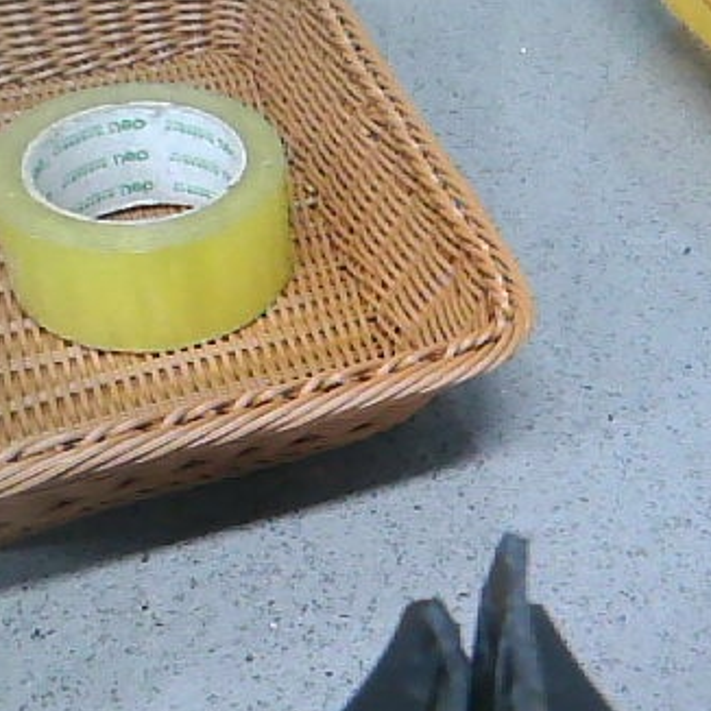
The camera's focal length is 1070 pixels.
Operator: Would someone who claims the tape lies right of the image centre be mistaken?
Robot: Yes.
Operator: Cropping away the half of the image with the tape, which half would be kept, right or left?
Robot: Right.
